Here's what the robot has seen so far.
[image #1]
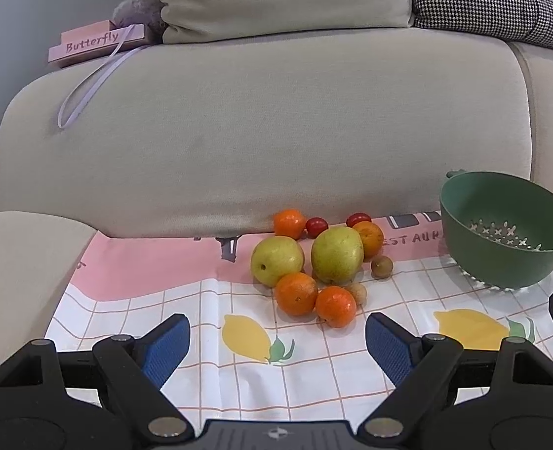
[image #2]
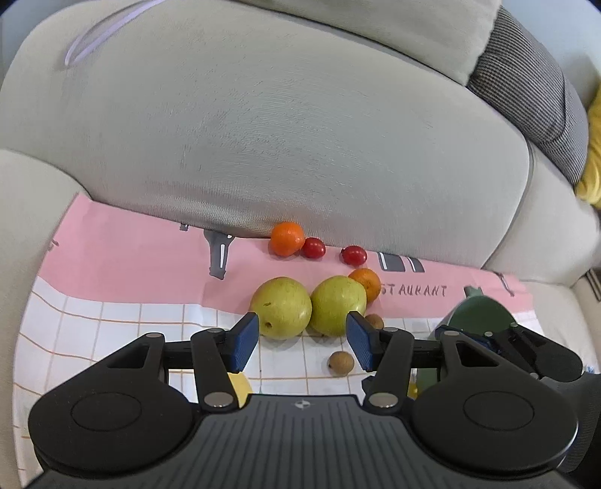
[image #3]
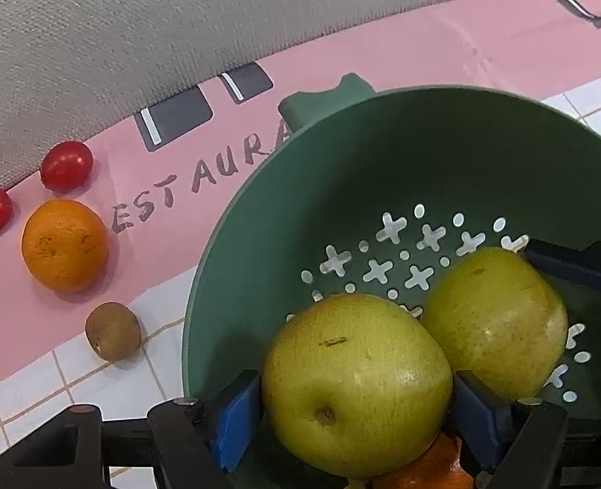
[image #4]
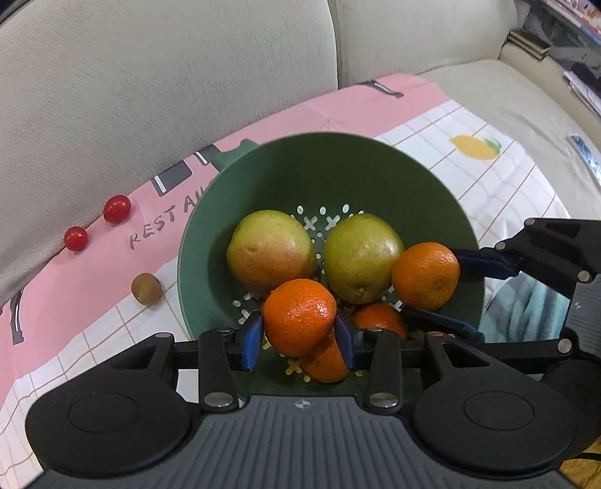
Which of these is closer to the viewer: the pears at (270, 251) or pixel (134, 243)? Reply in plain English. That would be the pears at (270, 251).
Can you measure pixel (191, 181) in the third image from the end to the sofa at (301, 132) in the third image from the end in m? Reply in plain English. Best guess: 0.146 meters.
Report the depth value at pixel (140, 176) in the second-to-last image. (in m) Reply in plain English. It's about 0.252 meters away.
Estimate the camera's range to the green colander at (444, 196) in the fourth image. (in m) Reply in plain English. Its depth is about 0.183 meters.
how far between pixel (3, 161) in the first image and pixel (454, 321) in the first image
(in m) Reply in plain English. Around 0.725 meters, point to point.
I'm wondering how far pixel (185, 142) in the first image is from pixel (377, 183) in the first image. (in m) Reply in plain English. Around 0.288 meters, point to point.
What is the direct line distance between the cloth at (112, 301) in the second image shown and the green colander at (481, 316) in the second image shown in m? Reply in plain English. 0.449 meters
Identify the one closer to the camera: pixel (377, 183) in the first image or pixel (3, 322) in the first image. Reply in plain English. It's pixel (3, 322) in the first image.
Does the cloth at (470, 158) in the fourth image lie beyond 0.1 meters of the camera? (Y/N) Y
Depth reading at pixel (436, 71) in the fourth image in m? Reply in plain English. It's roughly 0.445 meters from the lens.
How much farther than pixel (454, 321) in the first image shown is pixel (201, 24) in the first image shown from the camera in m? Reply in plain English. Pixel (201, 24) in the first image shown is 0.139 meters farther back.
